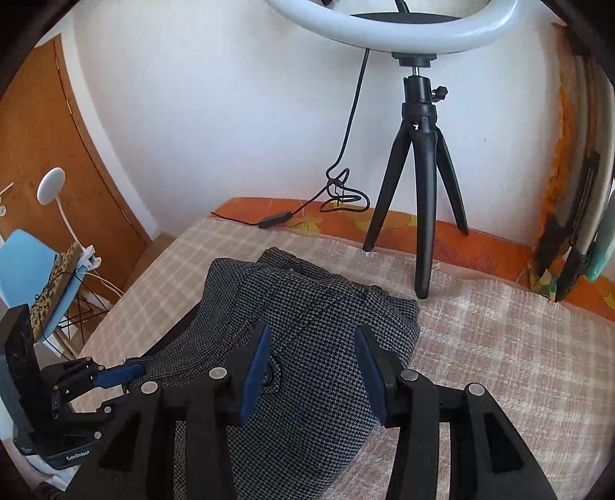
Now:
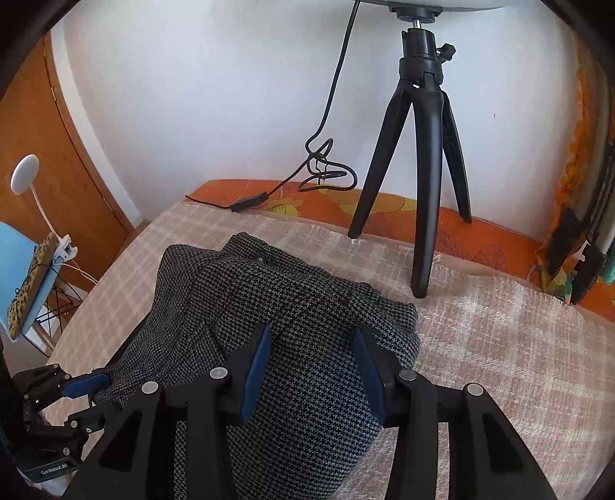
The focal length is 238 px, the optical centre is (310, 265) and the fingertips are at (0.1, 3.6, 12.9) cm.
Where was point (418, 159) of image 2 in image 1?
[417, 186]
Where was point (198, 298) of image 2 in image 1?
[243, 300]
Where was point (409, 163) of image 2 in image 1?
[412, 187]
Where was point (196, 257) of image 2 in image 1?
[241, 267]
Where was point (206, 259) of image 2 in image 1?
[250, 269]
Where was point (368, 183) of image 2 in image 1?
[379, 205]
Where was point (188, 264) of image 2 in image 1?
[234, 273]
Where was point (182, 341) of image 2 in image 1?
[228, 337]
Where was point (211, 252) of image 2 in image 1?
[253, 264]
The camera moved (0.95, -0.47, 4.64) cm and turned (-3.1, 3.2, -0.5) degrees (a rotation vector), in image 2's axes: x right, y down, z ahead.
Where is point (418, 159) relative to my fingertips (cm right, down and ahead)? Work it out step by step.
Match in image 1: (417, 186)
Lens distortion: too large to triangulate
Depth by eye ≈ 13.8 cm
Right of the camera ≈ 7.4 cm
Down from the camera ≈ -7.3 cm
Offset = (right, down, depth) − fingertips = (7.4, -7.3, 13.8) − (0.1, 3.6, 12.9) = (7.3, -10.9, 0.9) cm
Between the fingers? no
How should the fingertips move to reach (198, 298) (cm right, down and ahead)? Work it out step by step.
Match in image 1: (243, 300)
Lens distortion: too large to triangulate
Depth by eye ≈ 14.5 cm
Right of the camera ≈ -7.5 cm
Down from the camera ≈ 2.1 cm
Offset = (right, down, depth) − fingertips = (-7.5, 2.1, 14.5) − (0.1, 3.6, 12.9) = (-7.6, -1.5, 1.6) cm
Between the fingers? no
